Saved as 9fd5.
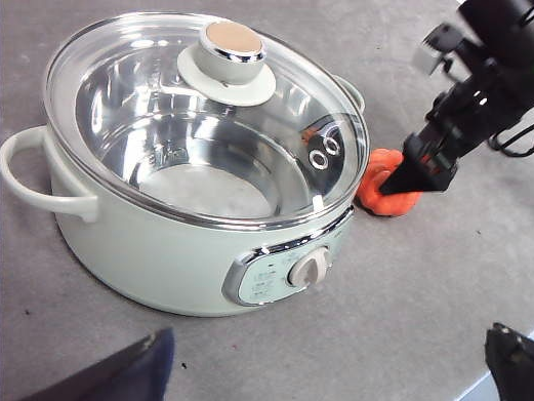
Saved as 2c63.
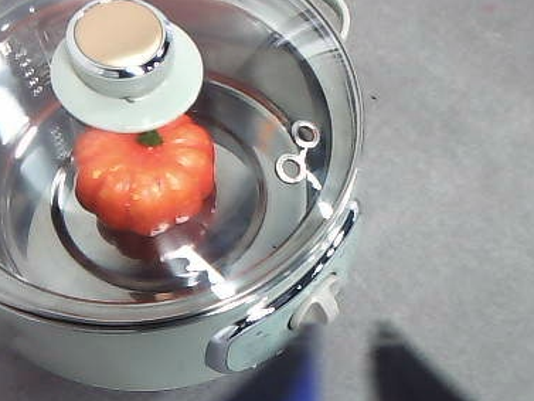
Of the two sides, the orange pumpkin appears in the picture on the left.
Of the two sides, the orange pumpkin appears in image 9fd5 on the right.
